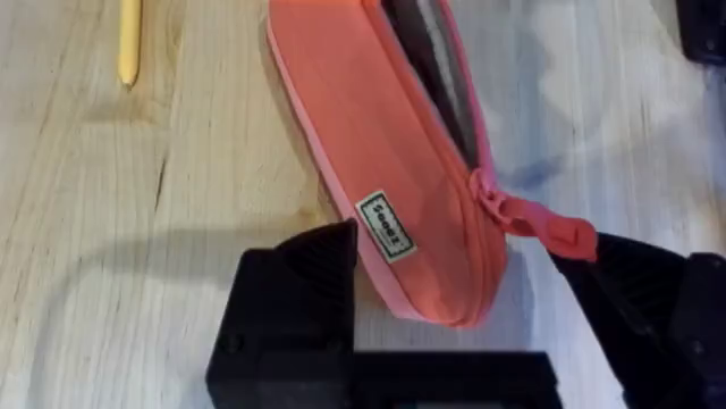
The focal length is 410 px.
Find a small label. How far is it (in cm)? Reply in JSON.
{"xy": [397, 245], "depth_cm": 20.9}
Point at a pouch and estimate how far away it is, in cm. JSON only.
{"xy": [387, 106], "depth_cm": 20.5}
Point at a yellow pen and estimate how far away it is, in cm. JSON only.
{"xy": [129, 44], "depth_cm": 24.5}
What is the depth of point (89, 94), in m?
0.240
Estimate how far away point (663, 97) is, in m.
0.329
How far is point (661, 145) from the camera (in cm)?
31.8
